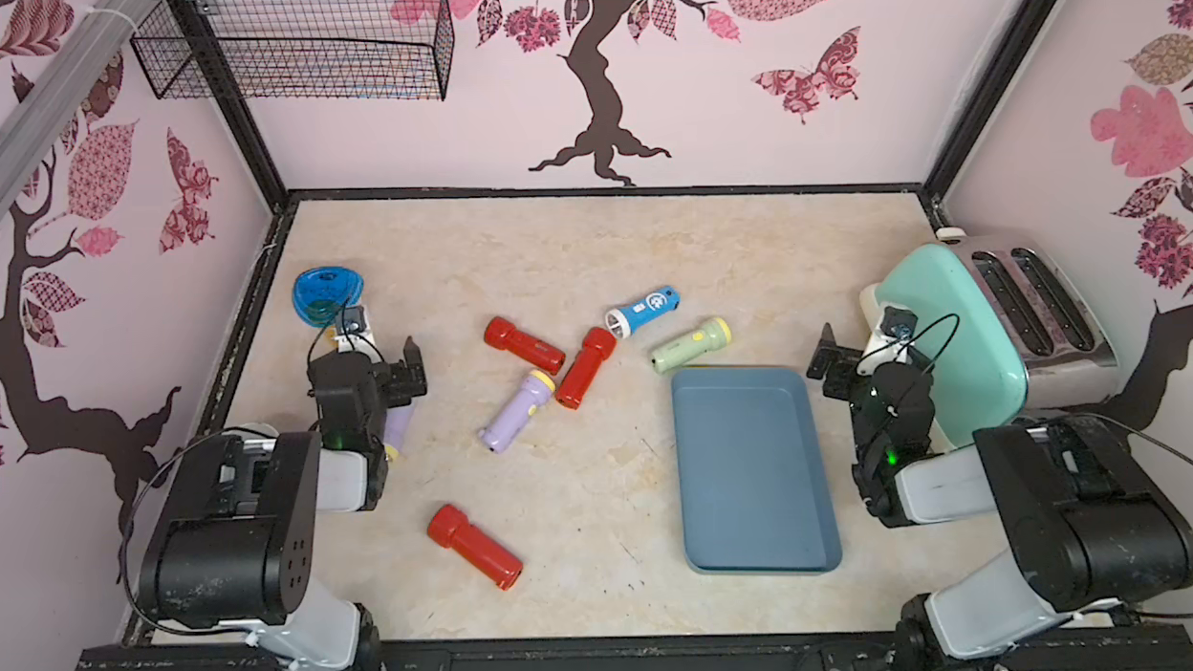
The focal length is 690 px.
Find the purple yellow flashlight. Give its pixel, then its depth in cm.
(538, 386), 95.2 cm
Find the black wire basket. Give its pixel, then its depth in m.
(312, 24), 0.962 m
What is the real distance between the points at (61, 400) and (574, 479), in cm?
59.9
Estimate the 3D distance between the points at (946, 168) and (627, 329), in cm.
66.4
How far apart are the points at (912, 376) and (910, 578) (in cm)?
28.0
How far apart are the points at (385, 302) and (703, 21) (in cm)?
65.2
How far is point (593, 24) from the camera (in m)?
1.047
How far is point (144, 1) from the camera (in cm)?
85.3
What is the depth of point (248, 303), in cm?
114.4
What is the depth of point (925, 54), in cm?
110.6
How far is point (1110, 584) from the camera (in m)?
0.453
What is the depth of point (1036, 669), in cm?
77.2
